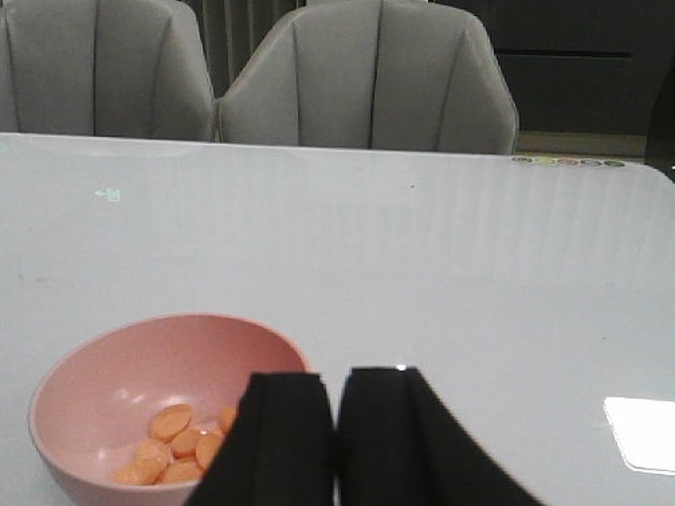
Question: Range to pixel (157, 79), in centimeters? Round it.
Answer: 112 cm

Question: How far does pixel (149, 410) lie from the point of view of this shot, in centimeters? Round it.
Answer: 37 cm

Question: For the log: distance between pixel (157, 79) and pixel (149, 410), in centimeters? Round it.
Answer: 87 cm

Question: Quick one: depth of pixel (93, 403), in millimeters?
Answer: 353 mm

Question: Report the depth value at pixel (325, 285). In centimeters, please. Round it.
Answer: 54 cm

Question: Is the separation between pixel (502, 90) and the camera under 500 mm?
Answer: no

